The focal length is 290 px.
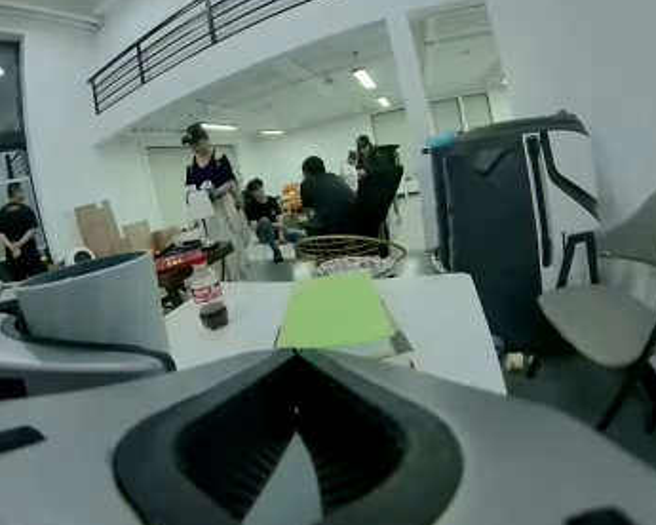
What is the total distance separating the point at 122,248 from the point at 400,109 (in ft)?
21.30

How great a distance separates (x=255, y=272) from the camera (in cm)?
331.3

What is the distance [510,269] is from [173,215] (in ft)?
20.73

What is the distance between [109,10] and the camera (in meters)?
3.00

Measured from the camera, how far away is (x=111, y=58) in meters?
3.31

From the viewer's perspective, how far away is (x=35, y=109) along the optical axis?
9.191 feet

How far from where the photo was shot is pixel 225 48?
2.70m

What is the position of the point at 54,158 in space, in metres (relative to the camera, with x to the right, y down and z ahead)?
(-4.485, -1.545, 3.282)

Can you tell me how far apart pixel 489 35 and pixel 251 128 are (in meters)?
4.45

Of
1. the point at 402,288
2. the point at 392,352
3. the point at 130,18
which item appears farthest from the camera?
the point at 130,18

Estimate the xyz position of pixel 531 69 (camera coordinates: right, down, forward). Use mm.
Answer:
(1460, -1254, 1518)

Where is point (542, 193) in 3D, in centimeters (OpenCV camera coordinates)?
(88.7, -25.1, 103.1)

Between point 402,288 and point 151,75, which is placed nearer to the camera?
point 402,288

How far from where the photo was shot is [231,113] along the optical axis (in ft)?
15.61

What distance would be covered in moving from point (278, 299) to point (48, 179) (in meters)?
5.23

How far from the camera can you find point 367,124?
19.012 feet

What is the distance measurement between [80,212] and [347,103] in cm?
546.8

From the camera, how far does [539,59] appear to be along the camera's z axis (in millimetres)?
1372

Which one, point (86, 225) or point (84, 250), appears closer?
point (84, 250)

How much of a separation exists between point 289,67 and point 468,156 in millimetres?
3045

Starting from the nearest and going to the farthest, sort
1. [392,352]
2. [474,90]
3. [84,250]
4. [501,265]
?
1. [392,352]
2. [501,265]
3. [84,250]
4. [474,90]

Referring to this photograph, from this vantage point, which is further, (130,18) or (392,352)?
(130,18)

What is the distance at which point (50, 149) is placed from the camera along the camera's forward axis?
3188 millimetres
